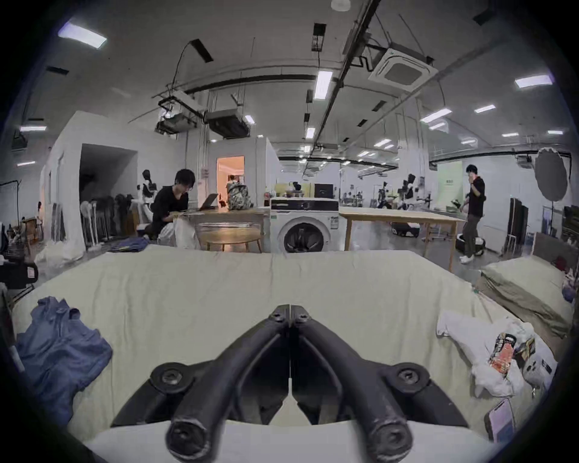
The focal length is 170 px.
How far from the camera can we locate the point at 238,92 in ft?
16.555

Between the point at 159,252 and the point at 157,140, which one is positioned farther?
the point at 157,140

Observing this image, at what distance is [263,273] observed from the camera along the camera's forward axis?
2.208 feet

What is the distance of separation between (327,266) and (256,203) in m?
5.826

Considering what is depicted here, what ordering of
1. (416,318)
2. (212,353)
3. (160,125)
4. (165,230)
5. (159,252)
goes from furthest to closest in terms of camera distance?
(160,125), (165,230), (159,252), (416,318), (212,353)

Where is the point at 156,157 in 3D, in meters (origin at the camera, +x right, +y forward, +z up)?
(-4.185, 4.020, 2.329)

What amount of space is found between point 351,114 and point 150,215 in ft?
29.784

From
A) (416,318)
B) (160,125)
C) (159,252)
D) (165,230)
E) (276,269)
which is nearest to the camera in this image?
(416,318)

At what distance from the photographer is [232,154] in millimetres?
5906

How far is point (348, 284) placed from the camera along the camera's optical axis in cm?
58.0

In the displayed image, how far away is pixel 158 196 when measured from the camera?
4.698ft

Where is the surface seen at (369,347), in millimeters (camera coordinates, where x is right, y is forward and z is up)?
(179, 299, -259)

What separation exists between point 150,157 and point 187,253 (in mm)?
5229

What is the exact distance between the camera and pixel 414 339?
0.286 m

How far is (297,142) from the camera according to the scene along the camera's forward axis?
785.6 centimetres

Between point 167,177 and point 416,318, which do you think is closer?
point 416,318

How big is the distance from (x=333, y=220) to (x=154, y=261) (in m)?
1.311

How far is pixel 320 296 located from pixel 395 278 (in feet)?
1.107

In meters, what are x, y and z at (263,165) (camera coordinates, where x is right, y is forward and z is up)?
(-0.965, 6.030, 2.477)

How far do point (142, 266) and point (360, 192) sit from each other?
810.8cm

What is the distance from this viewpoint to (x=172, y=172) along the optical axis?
4.778m

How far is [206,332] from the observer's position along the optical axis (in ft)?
1.121

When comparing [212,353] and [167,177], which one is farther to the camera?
[167,177]
